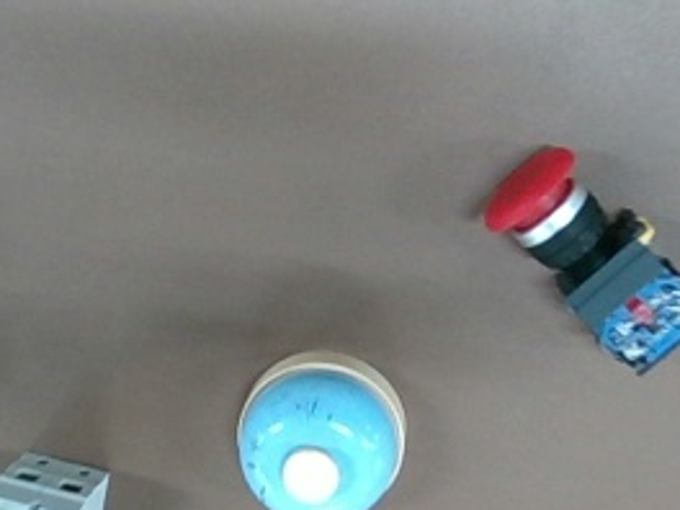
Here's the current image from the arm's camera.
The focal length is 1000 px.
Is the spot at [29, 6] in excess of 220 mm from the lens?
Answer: yep
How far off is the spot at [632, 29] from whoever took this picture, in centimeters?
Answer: 34.0 cm
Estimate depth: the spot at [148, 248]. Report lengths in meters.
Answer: 0.377 m
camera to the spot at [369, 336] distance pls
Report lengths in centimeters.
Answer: 37.7 cm
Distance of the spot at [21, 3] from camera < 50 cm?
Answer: yep
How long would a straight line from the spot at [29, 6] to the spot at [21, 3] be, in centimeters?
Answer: 0.3 cm
